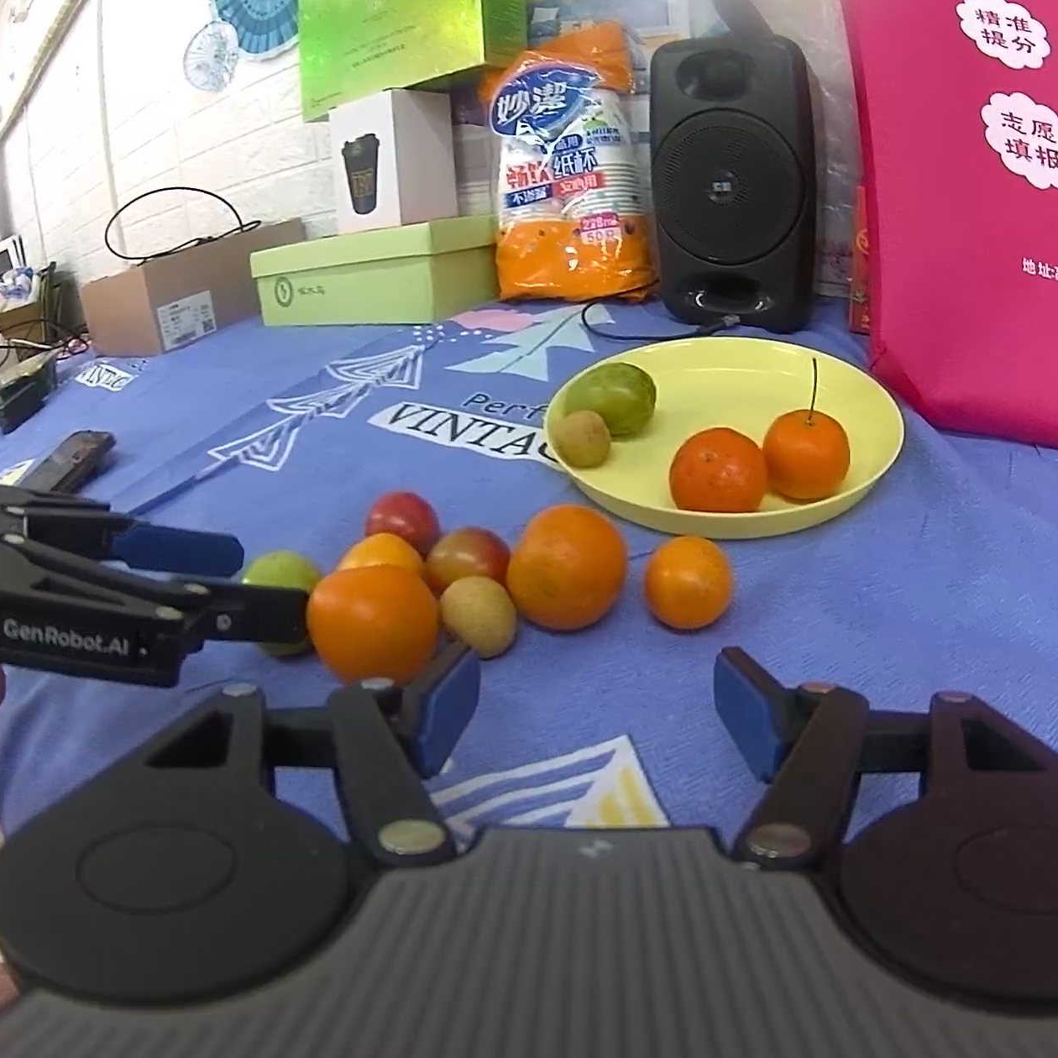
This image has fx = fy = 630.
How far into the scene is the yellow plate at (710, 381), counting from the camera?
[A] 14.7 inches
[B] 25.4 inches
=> A
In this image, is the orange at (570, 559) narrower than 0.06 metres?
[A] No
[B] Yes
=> B
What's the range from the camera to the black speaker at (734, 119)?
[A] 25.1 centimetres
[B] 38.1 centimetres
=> B
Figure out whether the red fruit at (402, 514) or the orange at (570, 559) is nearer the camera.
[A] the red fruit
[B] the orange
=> B
